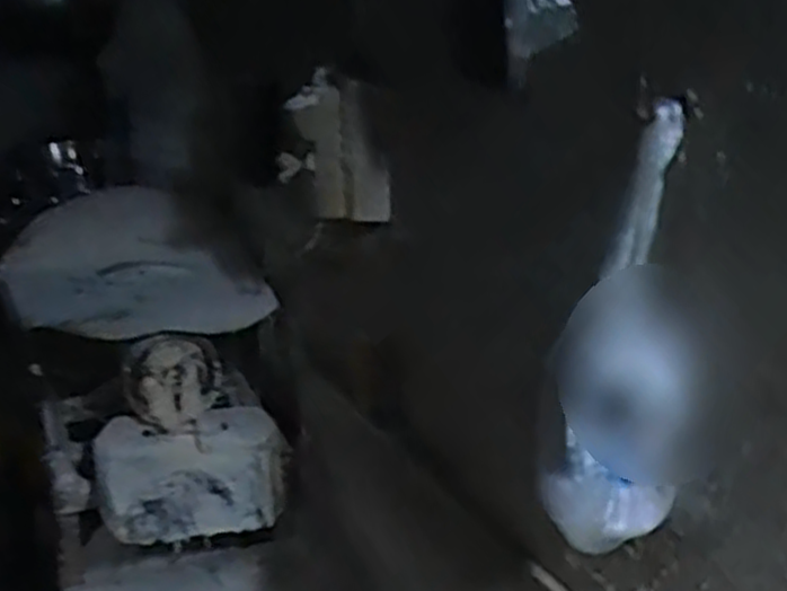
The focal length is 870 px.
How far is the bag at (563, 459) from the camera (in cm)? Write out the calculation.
Edges: (656, 101), (647, 534)
True span ≈ 24.3 cm
Apparent span = sqrt((656 - 647)^2 + (534 - 101)^2) = 433 px
Depth = focal length * true span / apparent span = 870 * 24.3 / 433 = 48.8 cm
